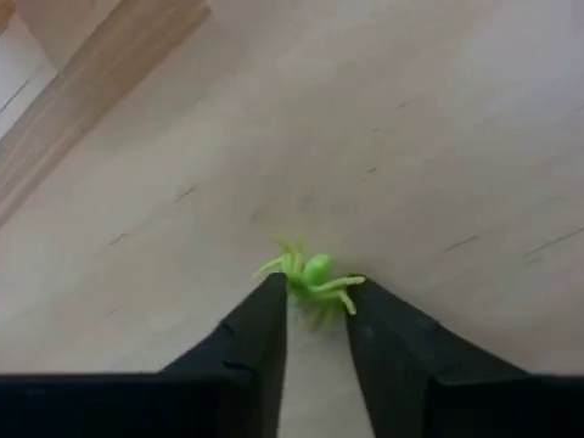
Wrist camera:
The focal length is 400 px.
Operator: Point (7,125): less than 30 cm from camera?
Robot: yes
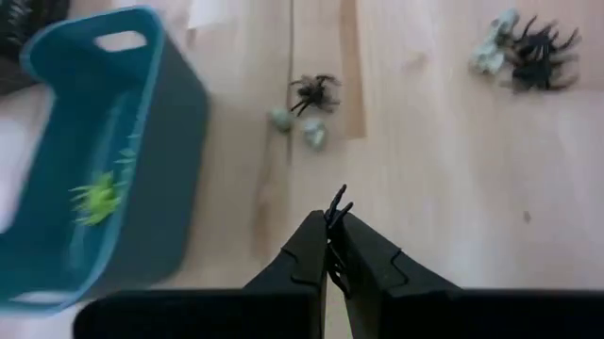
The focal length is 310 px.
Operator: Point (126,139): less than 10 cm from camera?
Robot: no
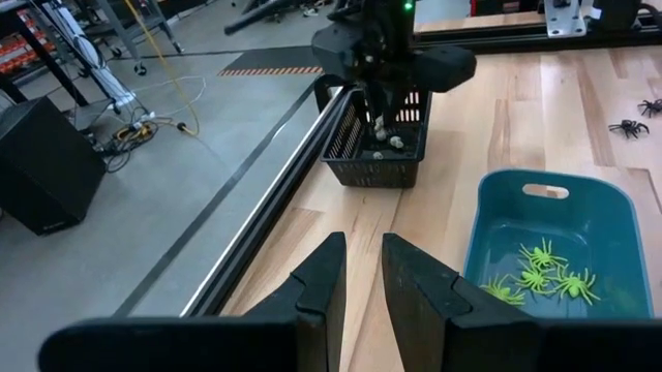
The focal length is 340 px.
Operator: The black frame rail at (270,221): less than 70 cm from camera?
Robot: yes
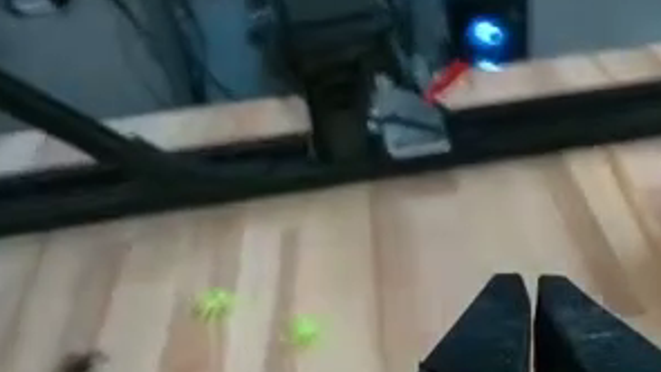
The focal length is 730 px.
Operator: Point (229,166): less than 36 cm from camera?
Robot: no
